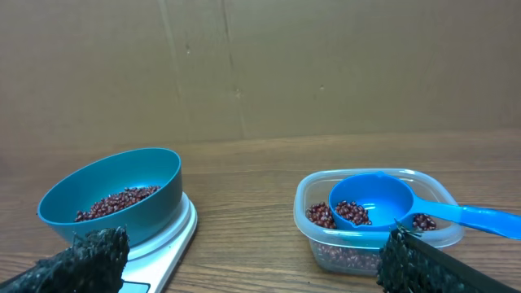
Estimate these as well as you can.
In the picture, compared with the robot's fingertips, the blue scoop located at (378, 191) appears higher.
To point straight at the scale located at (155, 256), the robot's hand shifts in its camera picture down.
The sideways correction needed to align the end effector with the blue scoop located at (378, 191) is 14.4 cm right.
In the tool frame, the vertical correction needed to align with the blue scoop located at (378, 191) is 11.2 cm down.
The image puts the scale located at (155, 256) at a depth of 31.3 cm.
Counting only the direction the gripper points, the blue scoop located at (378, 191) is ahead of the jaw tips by 19.6 cm.
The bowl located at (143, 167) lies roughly 36.4 cm from the fingertips.
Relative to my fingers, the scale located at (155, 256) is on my left.
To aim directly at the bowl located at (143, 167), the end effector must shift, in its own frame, down.
